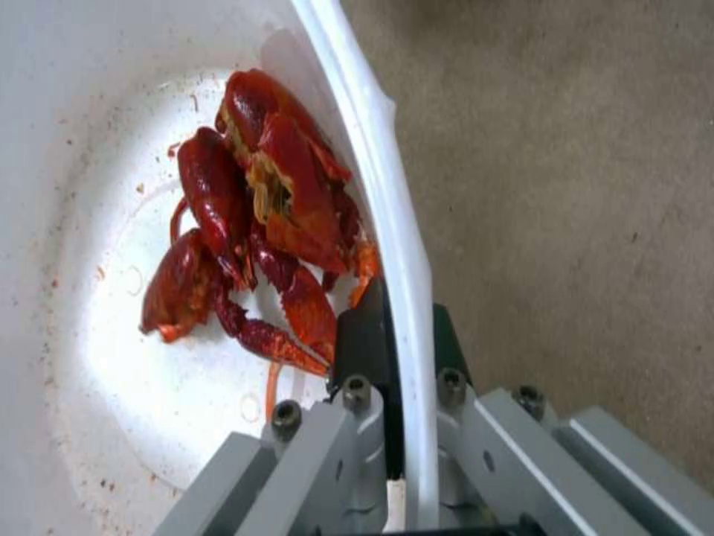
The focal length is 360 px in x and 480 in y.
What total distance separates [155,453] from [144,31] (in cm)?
15.1

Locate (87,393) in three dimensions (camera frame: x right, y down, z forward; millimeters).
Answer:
(-142, 48, 187)

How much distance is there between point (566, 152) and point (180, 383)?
63.6cm

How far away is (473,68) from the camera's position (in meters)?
0.663

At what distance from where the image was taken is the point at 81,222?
18.5 cm

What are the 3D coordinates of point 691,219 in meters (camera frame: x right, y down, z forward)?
(0.496, -0.059, 0.541)

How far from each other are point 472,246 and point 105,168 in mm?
626

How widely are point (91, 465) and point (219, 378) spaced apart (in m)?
0.075

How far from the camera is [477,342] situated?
71.0 cm

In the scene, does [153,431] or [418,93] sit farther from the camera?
[418,93]

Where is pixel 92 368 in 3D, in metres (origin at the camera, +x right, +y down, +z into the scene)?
(-0.140, 0.038, 0.188)

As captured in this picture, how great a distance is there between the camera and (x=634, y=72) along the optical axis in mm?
554

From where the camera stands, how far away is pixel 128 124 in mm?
176

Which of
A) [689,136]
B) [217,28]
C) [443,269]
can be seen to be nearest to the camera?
[217,28]

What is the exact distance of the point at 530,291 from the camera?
2.171 ft

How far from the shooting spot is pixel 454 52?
2.210 feet

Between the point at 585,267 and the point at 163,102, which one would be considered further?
the point at 585,267

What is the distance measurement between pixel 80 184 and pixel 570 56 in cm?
67.9

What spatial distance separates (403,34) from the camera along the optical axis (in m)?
0.705

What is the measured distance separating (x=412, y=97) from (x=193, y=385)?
639mm

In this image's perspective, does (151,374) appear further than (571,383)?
No

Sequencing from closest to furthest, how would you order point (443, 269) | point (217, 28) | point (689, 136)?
point (217, 28) → point (689, 136) → point (443, 269)

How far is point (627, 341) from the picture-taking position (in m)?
0.589
